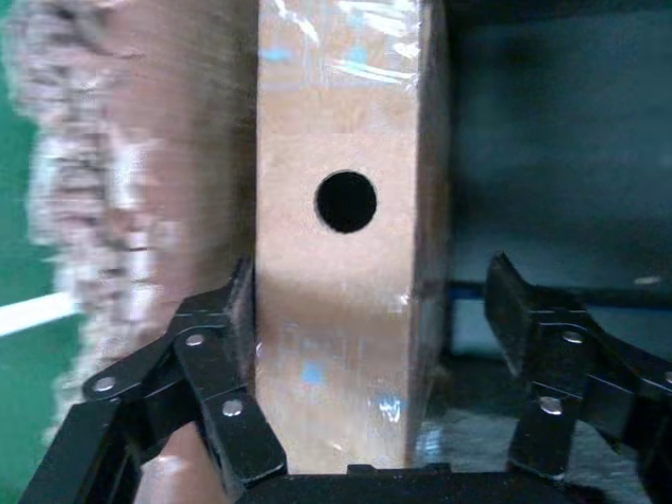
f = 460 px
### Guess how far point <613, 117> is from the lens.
24.2 cm

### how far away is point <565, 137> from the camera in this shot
25.2 cm

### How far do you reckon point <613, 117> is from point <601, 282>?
9.1 cm

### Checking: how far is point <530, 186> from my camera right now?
26.3 cm

